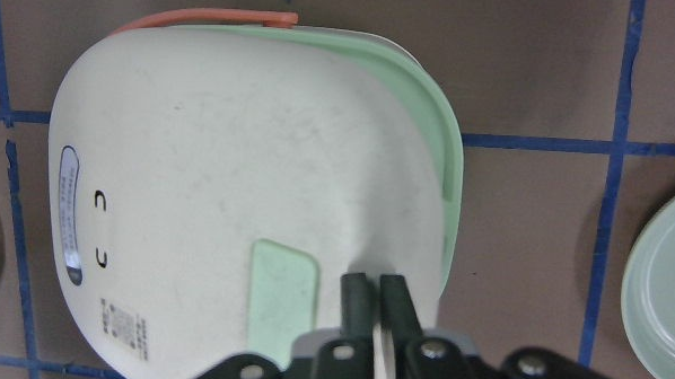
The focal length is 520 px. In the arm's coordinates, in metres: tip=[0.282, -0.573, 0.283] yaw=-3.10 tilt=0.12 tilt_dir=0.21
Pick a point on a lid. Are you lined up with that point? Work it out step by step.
Lid: pixel (658, 274)
Where the gripper would land: (376, 273)
Gap right in the picture ≈ 0.221 m
Gap up in the picture ≈ -0.103 m
Picture right, in the arm's axes = (cos(yaw), sin(yaw)) = (cos(-3.10), sin(-3.10)) = (-0.999, -0.042)
Picture up, in the arm's axes = (-sin(yaw), cos(yaw)) = (0.042, -0.999)
Move = gap right × picture right + gap up × picture up = 0.221 × (-0.999, -0.042) + (-0.103) × (0.042, -0.999) = (-0.225, 0.094) m
Goal = tip + move = (0.282, -0.573) + (-0.225, 0.094) = (0.057, -0.479) m
Length of the move = √((-0.225)² + 0.094²) = 0.244 m
Lined up (within 0.02 m)? 0.244 ≥ 0.02, so no
